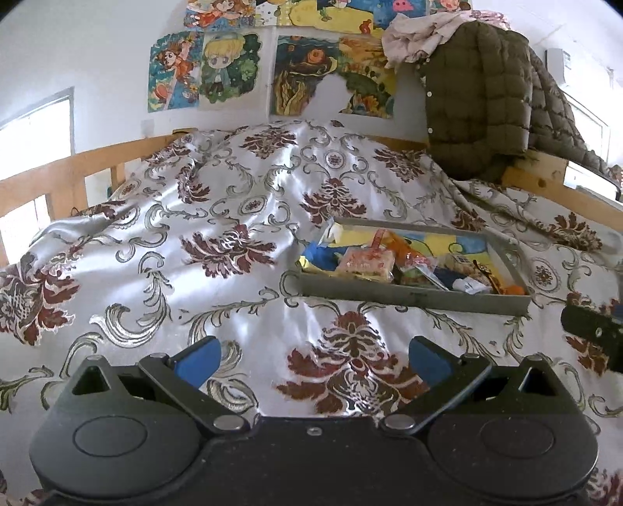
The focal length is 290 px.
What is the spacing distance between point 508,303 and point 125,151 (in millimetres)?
890

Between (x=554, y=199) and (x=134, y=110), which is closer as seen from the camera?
(x=554, y=199)

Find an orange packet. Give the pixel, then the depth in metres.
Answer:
[403, 247], 0.462 metres

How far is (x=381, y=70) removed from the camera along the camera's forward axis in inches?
39.64

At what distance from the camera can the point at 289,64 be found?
0.973 m

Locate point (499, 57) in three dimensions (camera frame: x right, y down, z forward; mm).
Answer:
(571, -653, 581)

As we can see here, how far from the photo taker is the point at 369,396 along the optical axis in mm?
256

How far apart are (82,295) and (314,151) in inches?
26.18

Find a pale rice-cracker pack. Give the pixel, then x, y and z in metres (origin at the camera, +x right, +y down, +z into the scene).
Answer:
(366, 262), at (0.072, -0.009, 0.406)

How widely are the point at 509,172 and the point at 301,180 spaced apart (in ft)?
2.027

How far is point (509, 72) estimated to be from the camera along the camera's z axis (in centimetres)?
57.4

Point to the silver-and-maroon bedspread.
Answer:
[218,249]

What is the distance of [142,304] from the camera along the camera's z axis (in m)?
0.268

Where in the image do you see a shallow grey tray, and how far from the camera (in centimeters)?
(413, 298), 37.4 centimeters

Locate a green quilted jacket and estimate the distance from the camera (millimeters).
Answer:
(479,101), 695 millimeters

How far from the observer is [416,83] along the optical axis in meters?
1.038

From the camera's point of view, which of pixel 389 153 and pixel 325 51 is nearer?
pixel 389 153

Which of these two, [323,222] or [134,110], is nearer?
[323,222]

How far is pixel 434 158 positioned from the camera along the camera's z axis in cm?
90.7

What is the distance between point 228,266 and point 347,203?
1.225 feet

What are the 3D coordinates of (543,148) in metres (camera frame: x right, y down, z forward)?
(0.695, -0.366, 0.623)

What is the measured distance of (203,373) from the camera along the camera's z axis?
0.365 ft

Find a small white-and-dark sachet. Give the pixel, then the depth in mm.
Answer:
[469, 286], 353 mm
